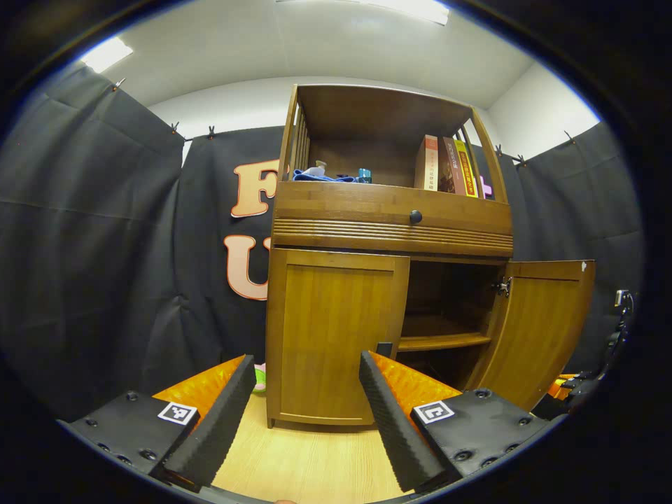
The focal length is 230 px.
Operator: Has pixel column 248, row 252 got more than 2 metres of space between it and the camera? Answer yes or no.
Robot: no
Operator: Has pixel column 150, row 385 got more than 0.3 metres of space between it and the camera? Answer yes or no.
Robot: yes
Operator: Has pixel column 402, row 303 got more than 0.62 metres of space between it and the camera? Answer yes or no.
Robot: no
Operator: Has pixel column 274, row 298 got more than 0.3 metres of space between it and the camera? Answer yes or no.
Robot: yes
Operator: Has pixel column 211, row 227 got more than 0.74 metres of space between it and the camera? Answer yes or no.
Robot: yes
